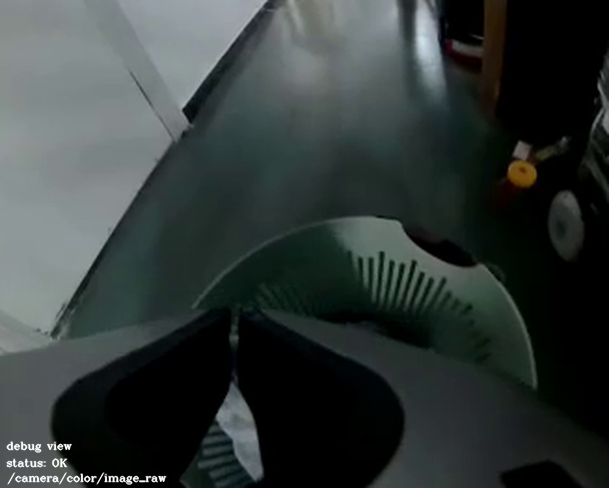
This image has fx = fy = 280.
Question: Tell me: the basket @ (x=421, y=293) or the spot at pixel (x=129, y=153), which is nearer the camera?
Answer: The basket @ (x=421, y=293)

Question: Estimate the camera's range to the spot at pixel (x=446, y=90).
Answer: 33.4 in

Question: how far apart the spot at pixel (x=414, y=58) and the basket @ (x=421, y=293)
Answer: 41.7 in

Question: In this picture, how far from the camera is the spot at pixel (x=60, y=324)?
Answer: 26.3 in

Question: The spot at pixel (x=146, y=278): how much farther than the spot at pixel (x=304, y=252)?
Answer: 14.3 in

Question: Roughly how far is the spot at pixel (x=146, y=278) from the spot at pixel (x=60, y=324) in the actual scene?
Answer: 13.2 in

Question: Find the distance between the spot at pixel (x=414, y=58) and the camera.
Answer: 39.3 in

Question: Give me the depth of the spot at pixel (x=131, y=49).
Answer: 28.7 in

